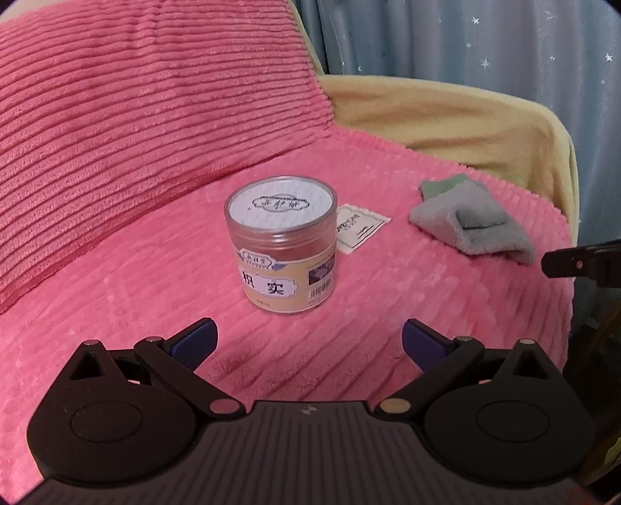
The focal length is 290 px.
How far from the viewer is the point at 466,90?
42.1 cm

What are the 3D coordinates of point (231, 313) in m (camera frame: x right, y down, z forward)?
(-0.069, 0.052, 0.238)

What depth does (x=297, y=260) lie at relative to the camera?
0.200 metres

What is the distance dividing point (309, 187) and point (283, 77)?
0.449 metres

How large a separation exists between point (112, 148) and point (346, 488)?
44.0 centimetres

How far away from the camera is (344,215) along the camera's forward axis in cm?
34.9

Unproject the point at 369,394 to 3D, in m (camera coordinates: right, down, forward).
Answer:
(0.039, 0.094, 0.175)

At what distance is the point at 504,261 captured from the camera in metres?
0.263

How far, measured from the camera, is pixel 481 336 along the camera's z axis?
19.9 cm

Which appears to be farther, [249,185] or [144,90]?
[144,90]

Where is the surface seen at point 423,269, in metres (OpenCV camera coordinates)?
(0.109, 0.016, 0.267)

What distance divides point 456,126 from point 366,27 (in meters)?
0.442

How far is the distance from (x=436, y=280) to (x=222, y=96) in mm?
446

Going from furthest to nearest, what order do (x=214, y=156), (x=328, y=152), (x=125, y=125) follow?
(x=328, y=152)
(x=214, y=156)
(x=125, y=125)

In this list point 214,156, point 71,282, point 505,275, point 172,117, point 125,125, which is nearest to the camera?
point 505,275

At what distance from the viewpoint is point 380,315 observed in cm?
22.8

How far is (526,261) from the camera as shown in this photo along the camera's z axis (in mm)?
255

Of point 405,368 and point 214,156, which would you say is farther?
point 214,156

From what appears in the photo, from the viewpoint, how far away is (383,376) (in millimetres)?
185

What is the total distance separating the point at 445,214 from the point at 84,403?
0.299 m

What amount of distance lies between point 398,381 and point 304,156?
450 mm

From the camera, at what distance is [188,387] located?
0.066 metres

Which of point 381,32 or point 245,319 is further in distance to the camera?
point 381,32
